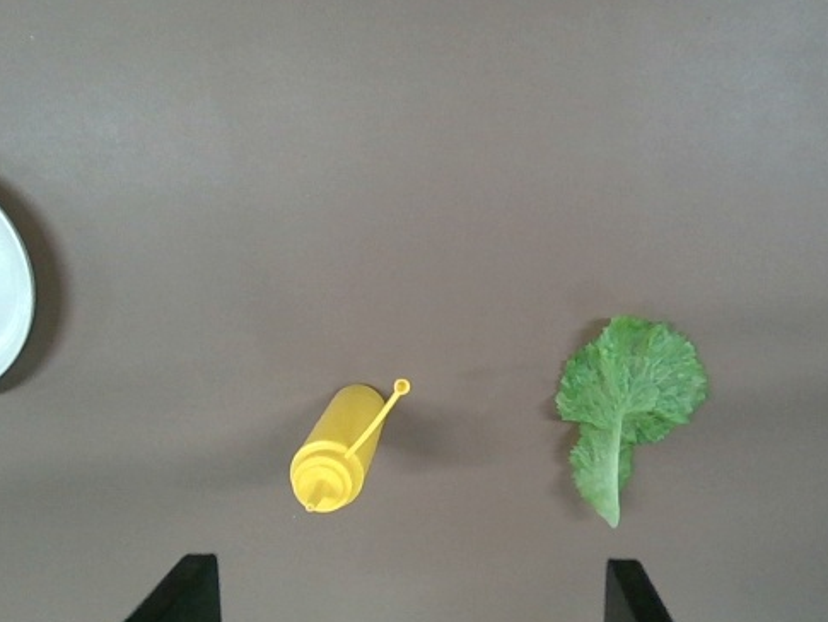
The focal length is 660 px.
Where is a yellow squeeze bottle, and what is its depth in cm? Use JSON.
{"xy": [330, 467], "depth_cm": 41.4}
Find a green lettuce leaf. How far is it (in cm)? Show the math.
Location: (634, 383)
Endpoints: (574, 469), (671, 329)
Size in the image = sqrt((671 - 574)**2 + (469 - 329)**2) = 170 px
True size ~ 14.1 cm
Depth = focal length * true size / size in the image = 660 * 14.1 / 170 = 54.7 cm
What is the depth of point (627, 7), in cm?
50.0
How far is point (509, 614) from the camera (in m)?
0.604
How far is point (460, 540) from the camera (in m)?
0.588
